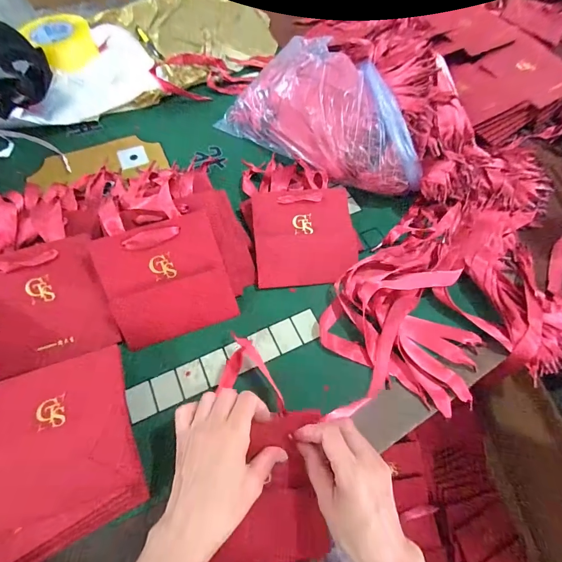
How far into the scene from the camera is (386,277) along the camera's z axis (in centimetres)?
42.7

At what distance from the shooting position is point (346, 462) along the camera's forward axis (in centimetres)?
28.4

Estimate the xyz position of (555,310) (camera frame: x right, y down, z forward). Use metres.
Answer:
(0.361, 0.038, 0.430)

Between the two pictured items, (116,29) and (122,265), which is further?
(116,29)

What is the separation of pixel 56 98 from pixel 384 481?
2.410 feet

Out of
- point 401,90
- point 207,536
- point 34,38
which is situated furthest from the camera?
point 34,38

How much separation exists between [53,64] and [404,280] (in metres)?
0.709

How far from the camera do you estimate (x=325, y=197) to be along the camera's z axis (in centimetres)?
47.8

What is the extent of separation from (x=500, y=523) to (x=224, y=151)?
3.120 feet

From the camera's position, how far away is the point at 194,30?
2.316 feet

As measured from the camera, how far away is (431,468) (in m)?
0.710

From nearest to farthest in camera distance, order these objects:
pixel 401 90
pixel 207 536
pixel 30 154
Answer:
pixel 207 536, pixel 401 90, pixel 30 154

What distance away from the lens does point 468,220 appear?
0.477 m

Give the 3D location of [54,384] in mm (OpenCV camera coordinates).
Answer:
(-236, 108, 340)

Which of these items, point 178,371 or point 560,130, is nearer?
point 178,371

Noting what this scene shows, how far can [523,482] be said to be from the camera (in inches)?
28.92

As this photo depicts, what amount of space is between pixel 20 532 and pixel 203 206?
366mm

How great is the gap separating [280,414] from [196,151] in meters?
0.443

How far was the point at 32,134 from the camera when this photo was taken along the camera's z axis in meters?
0.545

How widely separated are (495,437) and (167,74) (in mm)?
1084

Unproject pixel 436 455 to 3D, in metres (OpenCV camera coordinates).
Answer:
(0.339, 0.382, 0.713)

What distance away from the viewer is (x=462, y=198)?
496mm

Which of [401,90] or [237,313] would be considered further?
[401,90]
